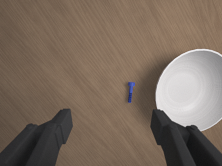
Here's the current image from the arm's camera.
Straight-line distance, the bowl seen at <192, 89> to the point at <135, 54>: 16.6 cm.
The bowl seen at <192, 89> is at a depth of 30.3 cm.
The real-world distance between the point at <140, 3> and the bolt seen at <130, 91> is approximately 18.8 cm.
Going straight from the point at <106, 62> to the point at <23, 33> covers 17.5 cm.
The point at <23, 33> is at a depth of 24.8 cm.
